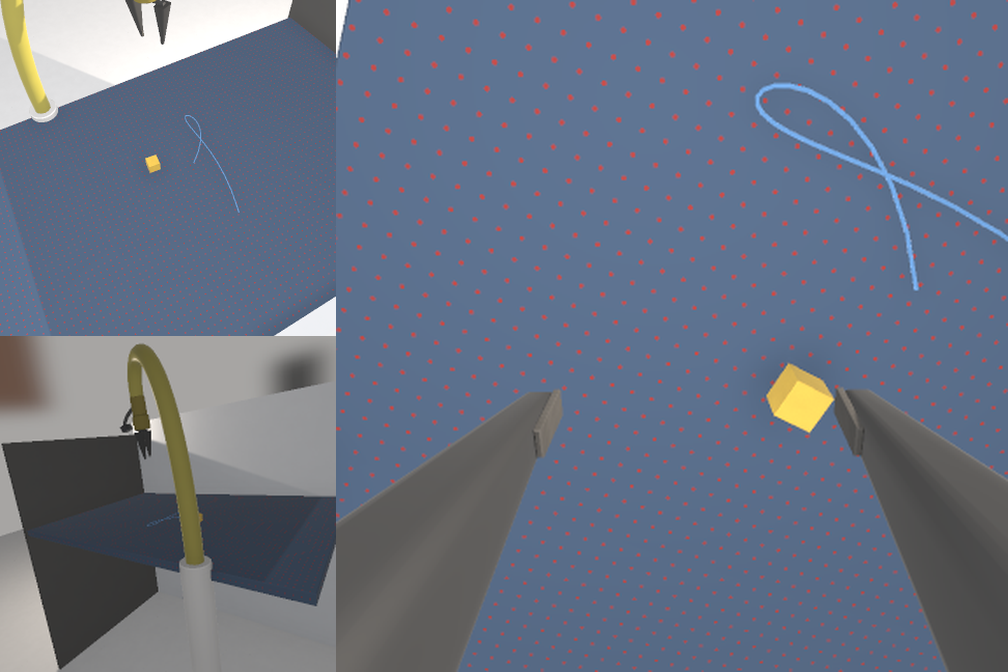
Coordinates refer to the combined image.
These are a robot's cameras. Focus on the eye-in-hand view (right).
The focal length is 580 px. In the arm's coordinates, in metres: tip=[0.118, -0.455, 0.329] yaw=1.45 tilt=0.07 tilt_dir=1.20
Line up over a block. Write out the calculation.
Block: pixel (798, 398)
Where the gripper would land: (664, 192)
Gap right in the image ≈ 0.094 m
Gap up in the image ≈ -0.147 m
Image right, in the arm's axes = (cos(yaw), sin(yaw)) = (cos(1.45), sin(1.45)) = (0.121, 0.993)
Image up, in the arm's axes = (-sin(yaw), cos(yaw)) = (-0.993, 0.121)
Move = gap right × image right + gap up × image up = 0.094 × (0.121, 0.993) + (-0.147) × (-0.993, 0.121) = (0.157, 0.076) m
Goal = tip + move = (0.118, -0.455) + (0.157, 0.076) = (0.275, -0.379) m
Length of the move = √(0.157² + 0.076²) = 0.174 m
Already lined up (within 0.02 m)? 0.174 ≥ 0.02, so no
